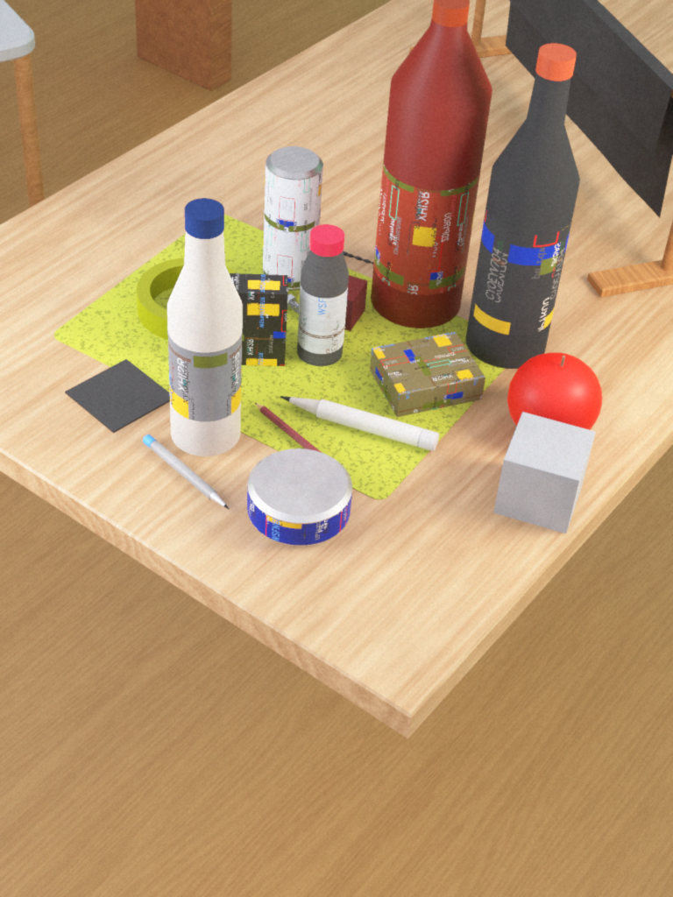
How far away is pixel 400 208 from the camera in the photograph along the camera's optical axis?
1.289m

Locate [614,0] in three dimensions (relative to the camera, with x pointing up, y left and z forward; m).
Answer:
(0.590, -0.366, 1.898)

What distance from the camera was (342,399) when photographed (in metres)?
1.292

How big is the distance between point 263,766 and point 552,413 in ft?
2.778

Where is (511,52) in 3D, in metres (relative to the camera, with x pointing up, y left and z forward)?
(0.487, -0.215, 1.772)

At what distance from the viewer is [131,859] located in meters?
1.771

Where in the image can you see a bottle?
(205, 339)

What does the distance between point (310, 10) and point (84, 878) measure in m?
2.287

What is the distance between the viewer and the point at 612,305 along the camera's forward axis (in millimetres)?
1417

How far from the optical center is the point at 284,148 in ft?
4.393

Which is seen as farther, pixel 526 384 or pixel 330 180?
pixel 330 180

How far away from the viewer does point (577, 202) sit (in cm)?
154.5

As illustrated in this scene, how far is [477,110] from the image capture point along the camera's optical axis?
1223 millimetres

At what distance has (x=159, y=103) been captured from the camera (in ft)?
10.051

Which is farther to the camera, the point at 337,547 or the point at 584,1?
the point at 584,1

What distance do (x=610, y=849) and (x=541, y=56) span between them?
1074 mm

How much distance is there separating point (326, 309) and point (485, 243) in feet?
0.498

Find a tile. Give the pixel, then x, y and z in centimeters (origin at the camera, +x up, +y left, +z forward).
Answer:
(119, 395), at (4.7, 19.2, 127.5)

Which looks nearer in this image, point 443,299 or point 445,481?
point 445,481
